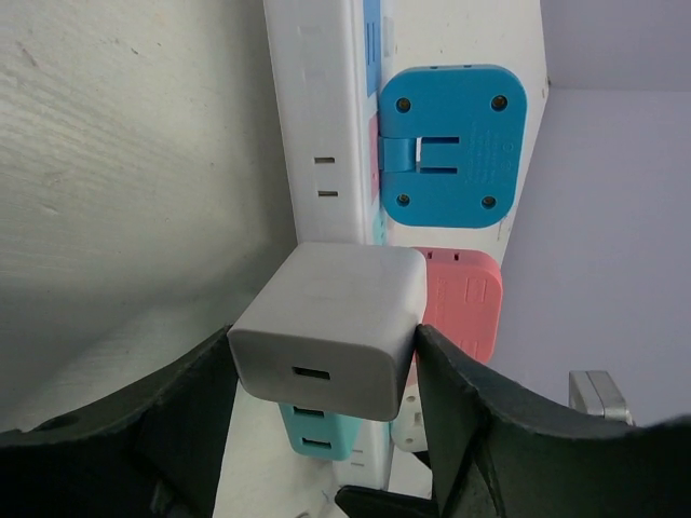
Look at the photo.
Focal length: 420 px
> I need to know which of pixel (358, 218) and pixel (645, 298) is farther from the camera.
pixel (645, 298)
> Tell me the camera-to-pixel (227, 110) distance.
about 159 millimetres
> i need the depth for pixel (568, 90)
about 749 millimetres
